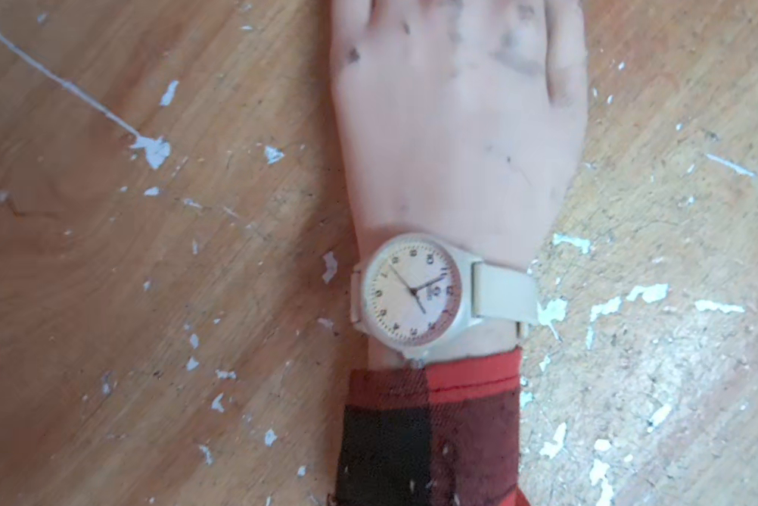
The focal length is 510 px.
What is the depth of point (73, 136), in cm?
18.6
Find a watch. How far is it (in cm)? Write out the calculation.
Location: (427, 289)
Opposite edges: (419, 360), (463, 251)
Size in the image = sqrt((463 - 419)^2 + (360 - 251)^2) = 118 px
Real size: about 3.1 cm
Depth = focal length * real size / size in the image = 510 * 3.1 / 118 = 13.4 cm
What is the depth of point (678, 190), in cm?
19.5
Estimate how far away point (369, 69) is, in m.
0.160
